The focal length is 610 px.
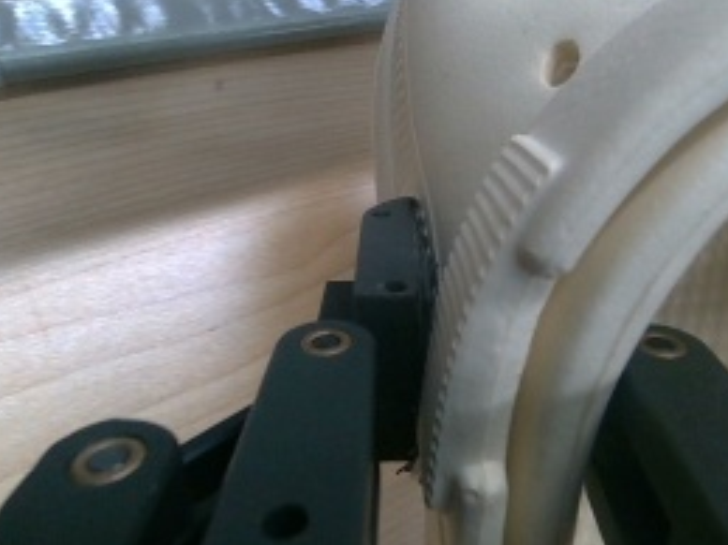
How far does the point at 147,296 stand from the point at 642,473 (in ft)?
0.487

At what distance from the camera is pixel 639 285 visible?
6.5 centimetres

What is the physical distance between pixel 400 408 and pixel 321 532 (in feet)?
0.120

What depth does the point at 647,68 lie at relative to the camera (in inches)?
2.41

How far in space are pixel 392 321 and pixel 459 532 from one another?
2.9 centimetres

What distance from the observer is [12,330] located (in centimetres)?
16.6

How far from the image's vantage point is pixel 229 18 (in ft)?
0.701

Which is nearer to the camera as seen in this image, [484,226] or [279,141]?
[484,226]

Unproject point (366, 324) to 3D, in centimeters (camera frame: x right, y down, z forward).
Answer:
(0.1, 0.7, 8.9)

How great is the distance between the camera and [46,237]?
176 mm

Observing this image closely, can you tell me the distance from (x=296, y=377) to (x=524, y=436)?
0.028 meters

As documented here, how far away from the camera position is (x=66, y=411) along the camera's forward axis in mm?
165

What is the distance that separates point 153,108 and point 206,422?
0.328 ft

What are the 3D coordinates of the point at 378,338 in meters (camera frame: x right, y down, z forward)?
(0.002, 0.009, 0.088)

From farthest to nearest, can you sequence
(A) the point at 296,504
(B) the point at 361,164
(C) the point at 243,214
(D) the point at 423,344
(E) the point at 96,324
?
(B) the point at 361,164, (C) the point at 243,214, (E) the point at 96,324, (D) the point at 423,344, (A) the point at 296,504

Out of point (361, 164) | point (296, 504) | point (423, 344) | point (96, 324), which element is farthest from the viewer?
point (361, 164)

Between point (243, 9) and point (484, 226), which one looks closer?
point (484, 226)

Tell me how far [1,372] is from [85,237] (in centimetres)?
4.1

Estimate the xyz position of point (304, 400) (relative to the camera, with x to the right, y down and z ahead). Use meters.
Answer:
(-0.006, 0.014, 0.069)

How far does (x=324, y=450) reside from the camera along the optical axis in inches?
2.42

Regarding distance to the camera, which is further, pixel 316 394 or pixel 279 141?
pixel 279 141

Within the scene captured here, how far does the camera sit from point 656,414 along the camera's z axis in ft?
0.206

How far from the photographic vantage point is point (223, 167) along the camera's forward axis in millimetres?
201
